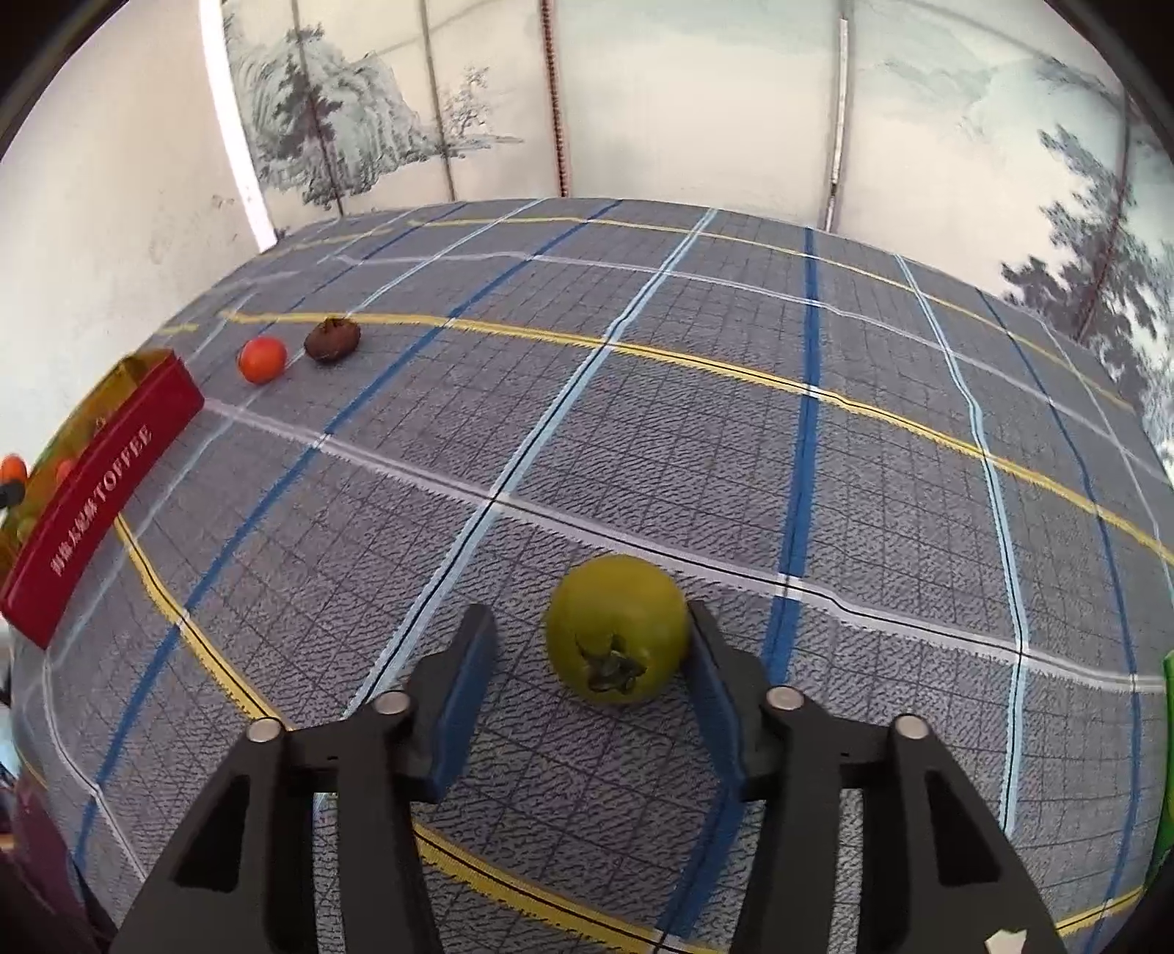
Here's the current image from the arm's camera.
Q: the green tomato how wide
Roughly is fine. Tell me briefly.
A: The estimated width of the green tomato is 0.04 m.
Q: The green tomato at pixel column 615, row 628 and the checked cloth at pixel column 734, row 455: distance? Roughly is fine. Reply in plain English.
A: Straight-line distance, the green tomato to the checked cloth: 0.10 m.
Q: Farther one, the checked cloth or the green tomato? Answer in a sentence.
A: Between the checked cloth and the green tomato, the more distant from the lens is the checked cloth.
